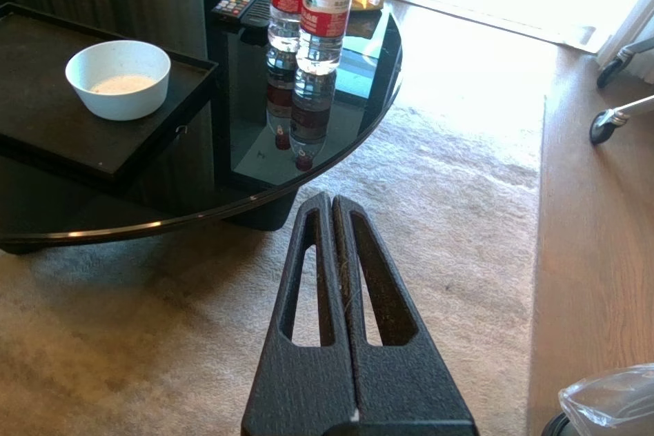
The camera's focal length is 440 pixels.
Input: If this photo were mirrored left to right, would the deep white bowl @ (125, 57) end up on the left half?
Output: no
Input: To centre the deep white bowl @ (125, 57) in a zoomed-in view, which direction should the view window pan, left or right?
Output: left
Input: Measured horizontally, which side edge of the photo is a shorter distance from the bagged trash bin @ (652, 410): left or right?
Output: right
